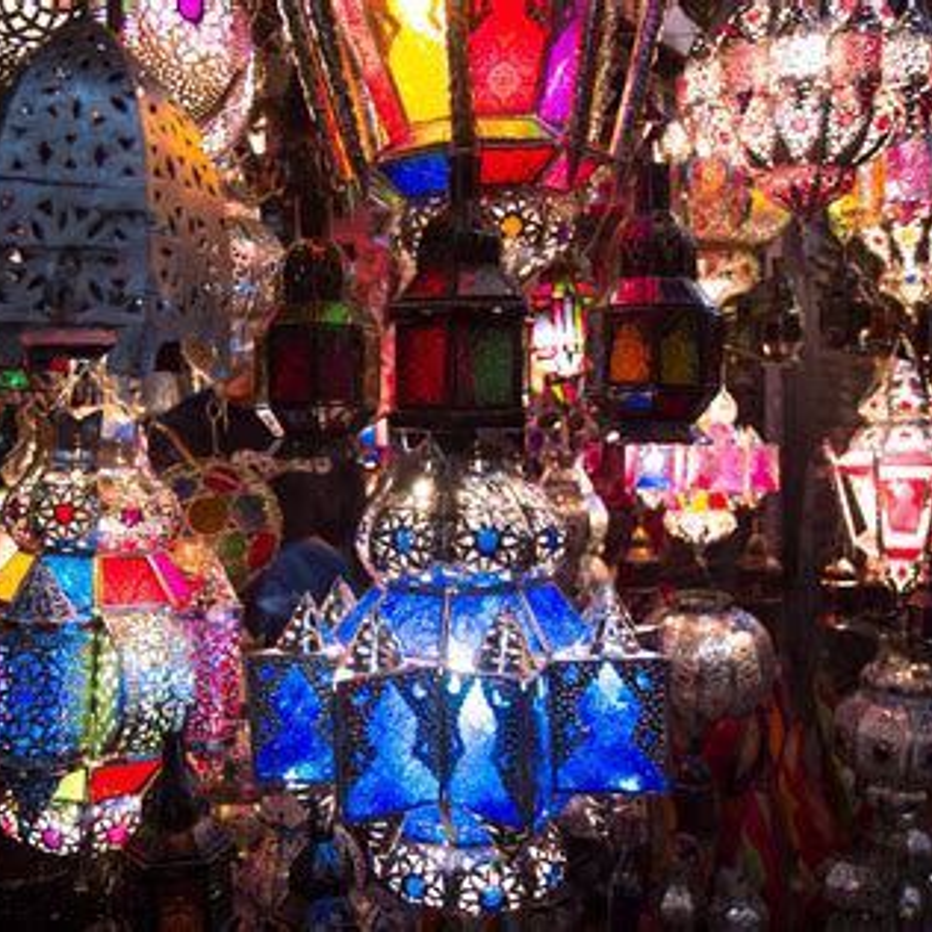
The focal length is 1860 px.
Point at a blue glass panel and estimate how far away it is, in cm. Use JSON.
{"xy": [485, 753], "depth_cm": 169.0}
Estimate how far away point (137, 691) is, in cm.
189.4
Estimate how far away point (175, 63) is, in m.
1.787
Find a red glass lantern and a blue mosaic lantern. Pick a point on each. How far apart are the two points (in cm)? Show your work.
Red glass lantern: at (656, 334), depth ≈ 209.0 cm
Blue mosaic lantern: at (461, 694), depth ≈ 169.9 cm
Gap in the image plane ≈ 42.8 cm
Depth gap = 209.0 − 169.9 = 39.1 cm
Total distance = √(gap in the image plane² + depth gap²) = √(42.8² + 39.1²) = 58.0 cm
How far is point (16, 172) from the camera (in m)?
1.466
